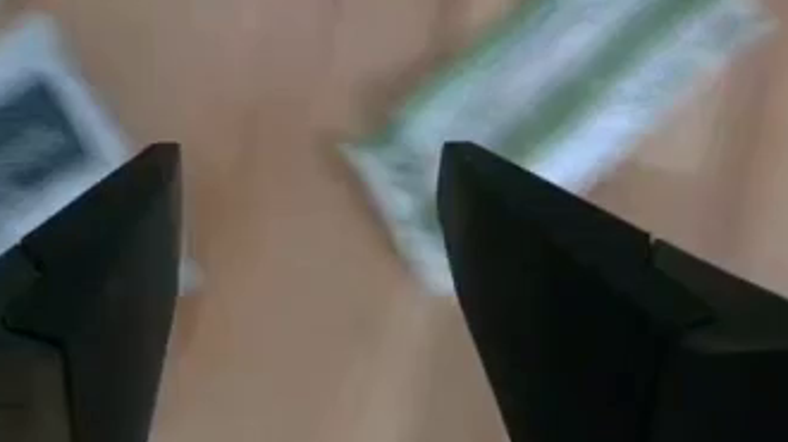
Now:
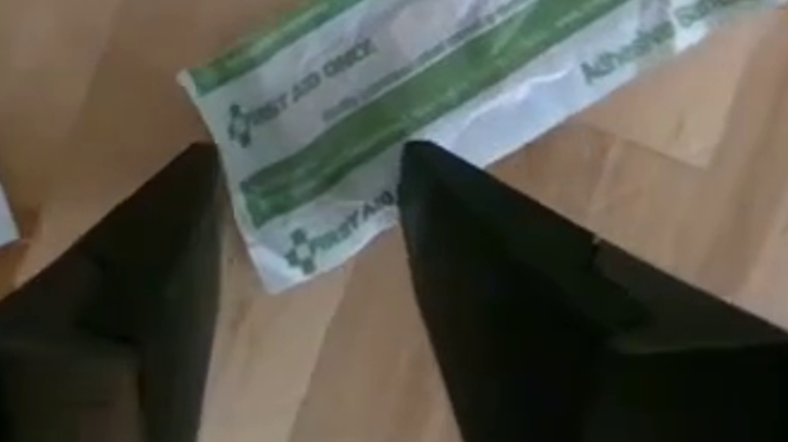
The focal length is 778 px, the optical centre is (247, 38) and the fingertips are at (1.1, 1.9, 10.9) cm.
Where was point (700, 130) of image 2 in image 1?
[696, 148]
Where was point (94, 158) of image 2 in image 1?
[255, 204]
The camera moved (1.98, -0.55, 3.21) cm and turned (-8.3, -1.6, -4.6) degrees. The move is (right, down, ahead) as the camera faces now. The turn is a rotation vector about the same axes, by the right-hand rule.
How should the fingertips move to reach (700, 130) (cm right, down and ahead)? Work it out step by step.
In image 1: (696, 148)
Lens distortion: small
With the camera's turn undone = (696, 148) rotated by (8.3, 1.6, 4.6) degrees = (713, 72)
Disparity in y = 72 - 130 = -58 px
Pixels from centre = 72 - 38 = 34 px
Depth = (focal length * move down - pixels from centre * move ahead) / disparity = (778 * (-0.55) - 34 * 3.21) / (-58) = (-427.9 - 109.14) / (-58) = -537.04 / (-58) = 9.3 cm
Right of the camera = (x - centre x) * depth / focal length = (700 - 247) * 9.3 / 778 = 5.4 cm
Down from the camera = (y - centre y) * depth / focal length = (130 - 38) * 9.3 / 778 = 1.1 cm
Offset = (right, down, depth) - fingertips = (5.4, 1.1, 9.3) - (1.1, 1.9, 10.9) = (4.3, -0.8, -1.6) cm
Between the fingers? maybe
